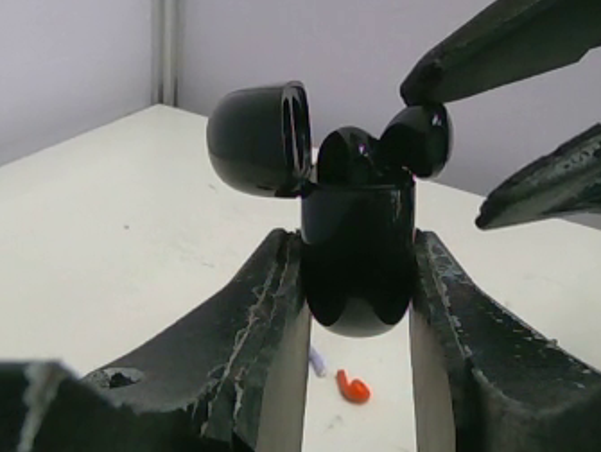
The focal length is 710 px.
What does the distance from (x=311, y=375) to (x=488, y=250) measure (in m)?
0.26

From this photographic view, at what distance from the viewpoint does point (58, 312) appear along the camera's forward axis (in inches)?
21.92

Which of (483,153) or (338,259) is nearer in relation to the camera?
(338,259)

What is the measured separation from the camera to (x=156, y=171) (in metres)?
0.78

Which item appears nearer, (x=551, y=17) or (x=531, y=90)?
(x=551, y=17)

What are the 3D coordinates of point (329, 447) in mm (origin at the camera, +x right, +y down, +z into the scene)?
(19, 139, 458)

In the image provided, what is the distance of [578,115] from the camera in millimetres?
744

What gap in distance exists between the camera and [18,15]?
744mm

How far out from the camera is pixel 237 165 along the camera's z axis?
4.77 inches

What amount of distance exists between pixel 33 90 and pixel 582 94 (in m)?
0.60

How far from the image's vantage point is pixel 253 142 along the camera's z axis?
119 millimetres

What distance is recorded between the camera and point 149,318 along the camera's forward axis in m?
0.56

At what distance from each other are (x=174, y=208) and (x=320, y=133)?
0.874 feet

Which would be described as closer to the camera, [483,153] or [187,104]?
[483,153]

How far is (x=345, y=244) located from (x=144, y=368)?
0.172 ft

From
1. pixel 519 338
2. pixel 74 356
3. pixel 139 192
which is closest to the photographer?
pixel 519 338

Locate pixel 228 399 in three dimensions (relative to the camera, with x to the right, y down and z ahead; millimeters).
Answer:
(-7, 16, 68)

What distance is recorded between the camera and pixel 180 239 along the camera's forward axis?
2.176 feet

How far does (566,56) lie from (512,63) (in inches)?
0.82

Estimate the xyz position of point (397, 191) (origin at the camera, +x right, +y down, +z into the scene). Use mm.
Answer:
(17, -6, 124)

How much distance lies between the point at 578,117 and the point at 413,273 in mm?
690

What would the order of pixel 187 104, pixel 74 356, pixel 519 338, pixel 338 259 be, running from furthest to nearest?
pixel 187 104, pixel 74 356, pixel 338 259, pixel 519 338

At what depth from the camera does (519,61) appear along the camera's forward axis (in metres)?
0.14
